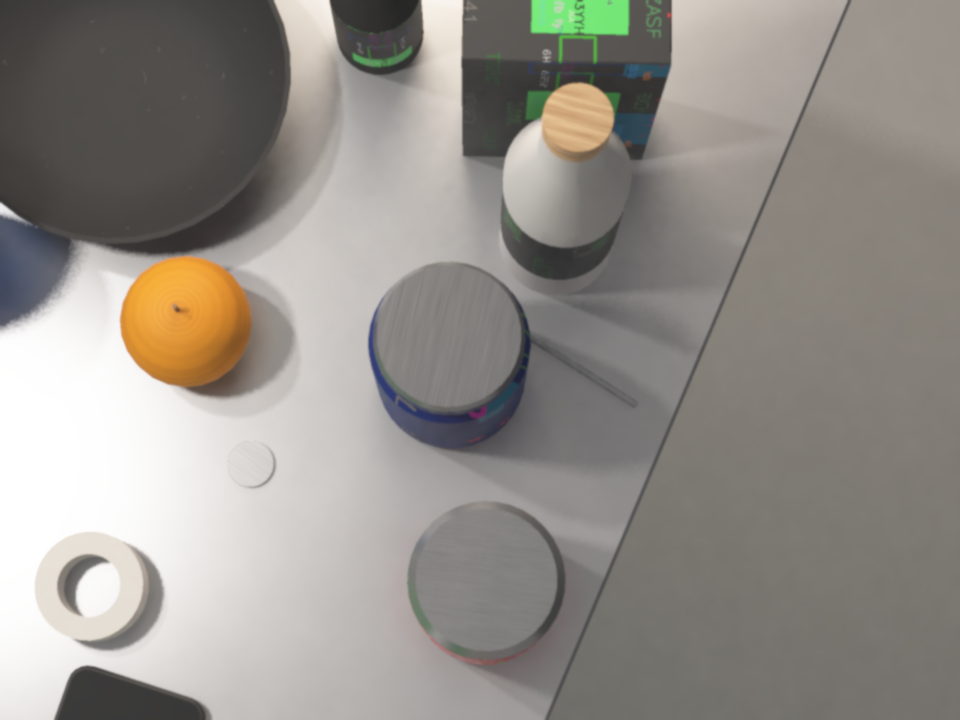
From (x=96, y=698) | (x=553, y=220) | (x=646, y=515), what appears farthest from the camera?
(x=646, y=515)

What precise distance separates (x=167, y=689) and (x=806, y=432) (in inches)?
37.06

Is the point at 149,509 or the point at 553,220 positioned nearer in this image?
the point at 553,220

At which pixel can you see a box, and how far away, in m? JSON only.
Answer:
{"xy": [556, 55], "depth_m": 0.937}

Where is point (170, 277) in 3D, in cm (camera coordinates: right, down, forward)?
(-15.5, -4.1, 103.0)

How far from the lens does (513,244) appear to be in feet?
3.351

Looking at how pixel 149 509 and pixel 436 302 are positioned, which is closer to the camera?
pixel 436 302

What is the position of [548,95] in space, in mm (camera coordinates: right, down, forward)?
(33, -128, 988)

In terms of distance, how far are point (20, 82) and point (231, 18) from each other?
11.8cm

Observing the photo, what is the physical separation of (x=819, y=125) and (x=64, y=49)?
3.207ft

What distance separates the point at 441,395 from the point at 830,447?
0.972m

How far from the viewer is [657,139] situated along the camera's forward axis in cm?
110.3

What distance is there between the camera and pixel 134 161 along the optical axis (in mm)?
1095

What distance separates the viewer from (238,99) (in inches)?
43.08

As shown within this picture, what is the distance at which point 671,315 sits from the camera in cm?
108.7

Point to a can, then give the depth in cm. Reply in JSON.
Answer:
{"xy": [486, 582], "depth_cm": 95.3}

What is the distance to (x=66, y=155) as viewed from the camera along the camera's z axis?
1.095m

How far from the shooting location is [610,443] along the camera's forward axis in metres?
1.075

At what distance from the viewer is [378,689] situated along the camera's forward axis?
105.3 centimetres
